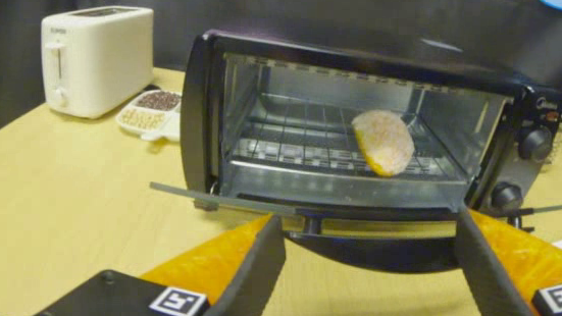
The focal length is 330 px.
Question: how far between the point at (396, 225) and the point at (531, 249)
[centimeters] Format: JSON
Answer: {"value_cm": 25.6}

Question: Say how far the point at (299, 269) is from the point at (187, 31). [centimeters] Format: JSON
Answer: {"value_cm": 67.2}

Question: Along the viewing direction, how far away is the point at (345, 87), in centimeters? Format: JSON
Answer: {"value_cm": 46.8}

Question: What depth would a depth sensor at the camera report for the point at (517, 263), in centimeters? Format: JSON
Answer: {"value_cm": 8.8}

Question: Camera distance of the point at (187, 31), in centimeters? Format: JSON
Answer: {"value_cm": 73.0}

